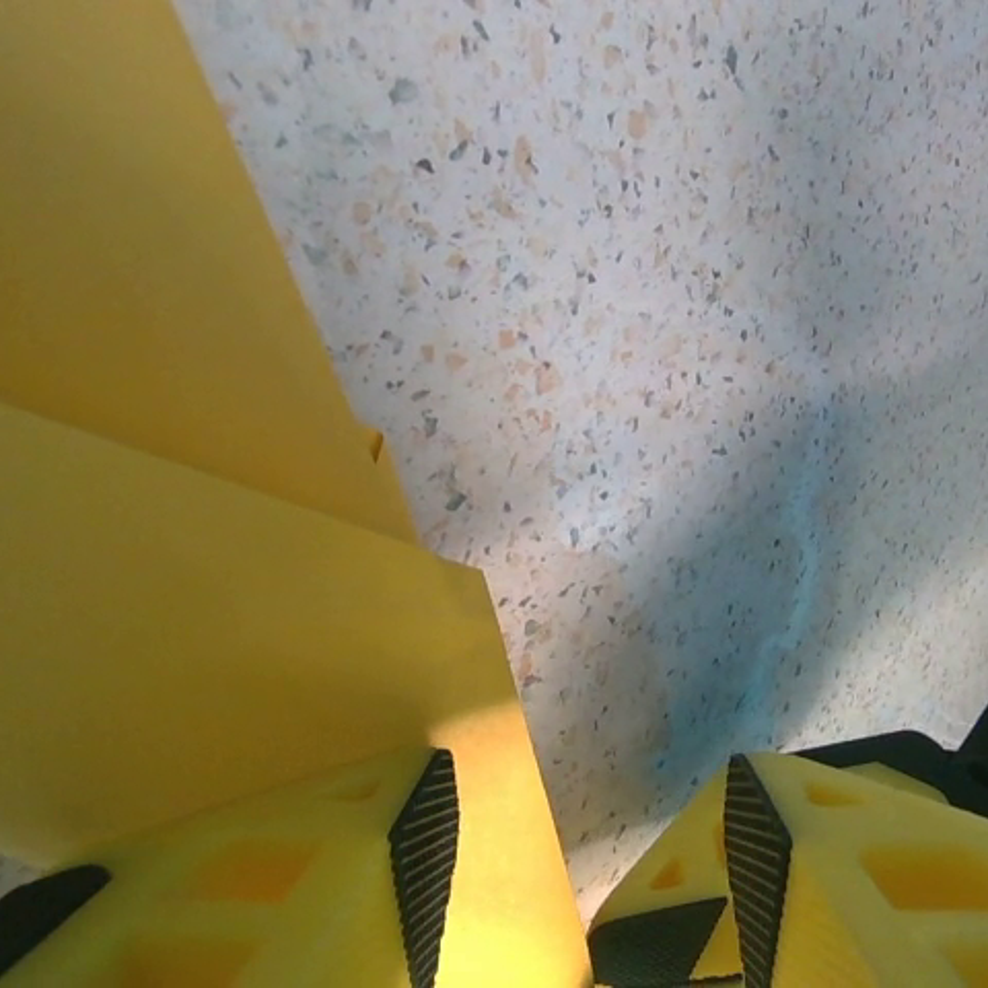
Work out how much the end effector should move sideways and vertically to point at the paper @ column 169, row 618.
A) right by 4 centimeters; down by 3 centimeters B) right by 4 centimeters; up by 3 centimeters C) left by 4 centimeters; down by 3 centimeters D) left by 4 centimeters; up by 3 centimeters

D

